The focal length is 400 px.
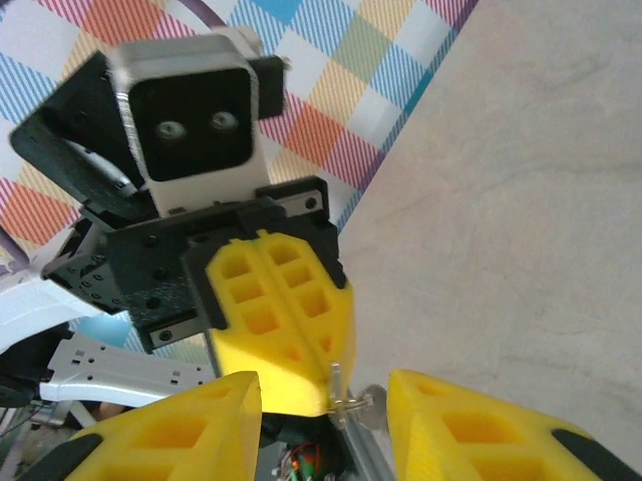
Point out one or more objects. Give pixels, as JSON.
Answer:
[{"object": "key", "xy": [373, 408]}]

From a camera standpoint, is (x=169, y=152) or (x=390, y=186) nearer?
(x=169, y=152)

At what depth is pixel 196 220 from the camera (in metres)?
0.16

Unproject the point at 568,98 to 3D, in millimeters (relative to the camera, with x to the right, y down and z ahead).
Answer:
(268, -153, 416)

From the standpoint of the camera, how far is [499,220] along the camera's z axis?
427mm

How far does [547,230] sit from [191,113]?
1.163 feet

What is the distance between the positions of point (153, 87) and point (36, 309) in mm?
260

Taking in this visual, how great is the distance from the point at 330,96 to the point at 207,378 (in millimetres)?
520

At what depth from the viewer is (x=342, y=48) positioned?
69.7 cm

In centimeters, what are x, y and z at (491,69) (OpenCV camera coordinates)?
(24.7, -24.4, 55.2)

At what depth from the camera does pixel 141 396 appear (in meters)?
0.43

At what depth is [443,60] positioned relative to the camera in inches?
26.70

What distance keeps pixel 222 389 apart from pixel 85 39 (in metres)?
0.69

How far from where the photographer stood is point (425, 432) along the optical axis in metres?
0.06

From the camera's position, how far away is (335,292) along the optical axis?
135 mm

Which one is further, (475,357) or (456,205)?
(456,205)

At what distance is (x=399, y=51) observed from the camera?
0.73 m

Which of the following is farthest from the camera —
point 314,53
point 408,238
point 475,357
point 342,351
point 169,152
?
point 314,53
